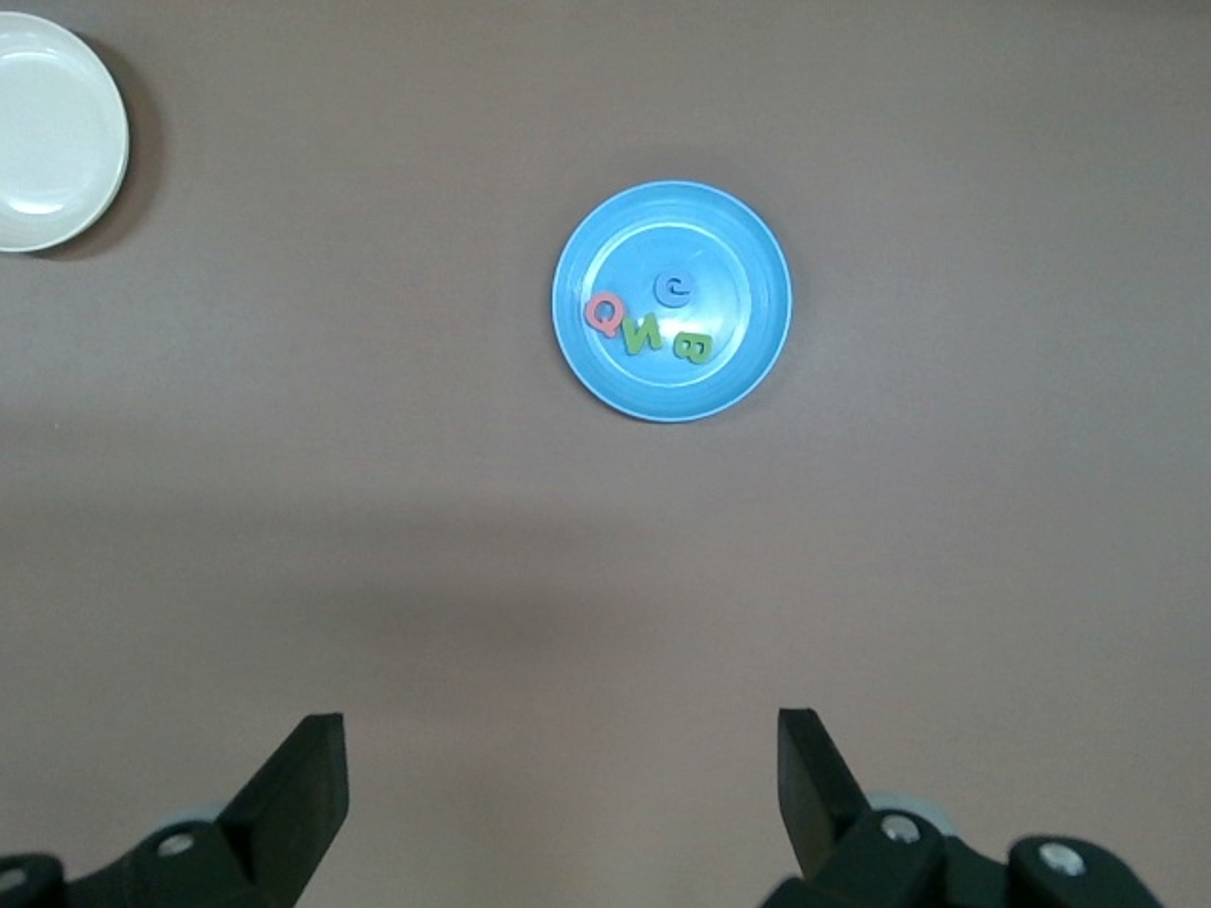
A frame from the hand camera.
The estimated width of the blue plate is 0.197 m.
